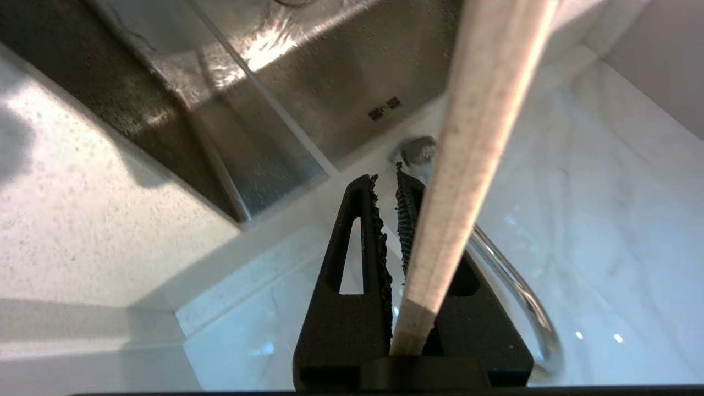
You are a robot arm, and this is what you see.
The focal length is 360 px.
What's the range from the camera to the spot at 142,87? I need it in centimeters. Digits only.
36.6
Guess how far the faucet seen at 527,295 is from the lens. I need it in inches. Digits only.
18.6
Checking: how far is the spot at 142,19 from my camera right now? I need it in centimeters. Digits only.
37.0
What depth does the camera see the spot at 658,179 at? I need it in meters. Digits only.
0.516
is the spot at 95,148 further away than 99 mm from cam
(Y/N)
Y.
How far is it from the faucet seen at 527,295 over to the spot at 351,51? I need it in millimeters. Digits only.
424
